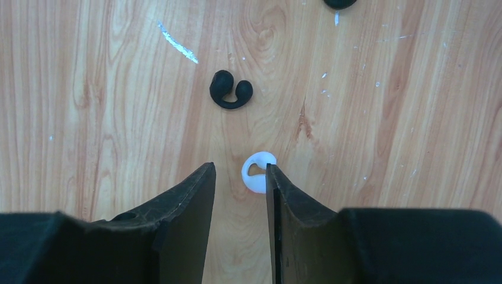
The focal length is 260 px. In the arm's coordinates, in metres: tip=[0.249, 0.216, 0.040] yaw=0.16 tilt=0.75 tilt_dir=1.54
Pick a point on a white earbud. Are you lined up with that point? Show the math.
White earbud: at (250, 180)
Spot straight below the gripper: (233, 160)
Gap right in the image ≈ 0.011 m
Gap up in the image ≈ -0.015 m
Image right, in the arm's axes = (cos(yaw), sin(yaw)) = (cos(0.16), sin(0.16)) = (0.987, 0.159)
Image up, in the arm's axes = (-sin(yaw), cos(yaw)) = (-0.159, 0.987)
Move = gap right × image right + gap up × image up = 0.011 × (0.987, 0.159) + (-0.015) × (-0.159, 0.987) = (0.013, -0.013) m
Target = tip + move = (0.249, 0.216) + (0.013, -0.013) = (0.262, 0.203) m
Length of the move = √(0.013² + (-0.013)²) = 0.018 m
Lined up (within 0.02 m)? 0.018 < 0.02, so yes
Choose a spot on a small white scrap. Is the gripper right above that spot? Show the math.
Small white scrap: at (337, 13)
Spot straight below the gripper: (233, 160)
Gap right in the image ≈ 0.071 m
Gap up in the image ≈ 0.098 m
Image right, in the arm's axes = (cos(yaw), sin(yaw)) = (cos(0.16), sin(0.16)) = (0.987, 0.159)
Image up, in the arm's axes = (-sin(yaw), cos(yaw)) = (-0.159, 0.987)
Move = gap right × image right + gap up × image up = 0.071 × (0.987, 0.159) + 0.098 × (-0.159, 0.987) = (0.054, 0.108) m
Target = tip + move = (0.249, 0.216) + (0.054, 0.108) = (0.303, 0.324) m
Length of the move = √(0.054² + 0.108²) = 0.121 m
Lined up (within 0.02 m)? 0.121 ≥ 0.02, so no
